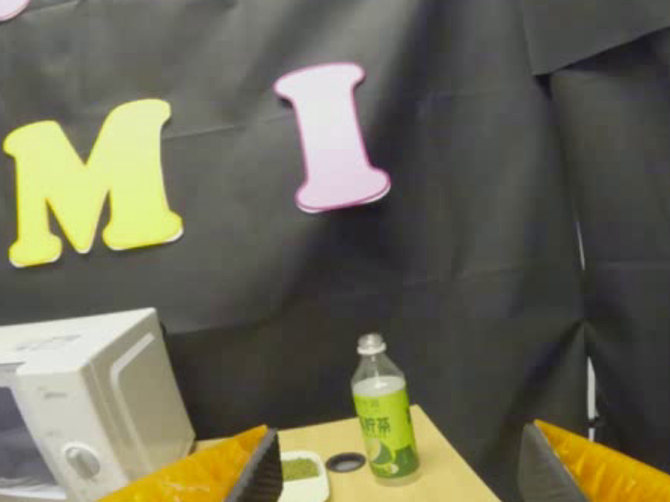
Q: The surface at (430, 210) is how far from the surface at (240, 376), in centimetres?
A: About 49.0 cm
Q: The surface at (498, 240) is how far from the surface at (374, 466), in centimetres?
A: About 55.0 cm
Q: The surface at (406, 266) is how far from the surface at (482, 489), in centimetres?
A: About 49.3 cm
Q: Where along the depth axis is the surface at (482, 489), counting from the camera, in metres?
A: About 0.468 m
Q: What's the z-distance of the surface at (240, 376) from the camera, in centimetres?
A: About 82.5 cm
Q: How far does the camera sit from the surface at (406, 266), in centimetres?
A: About 87.4 cm
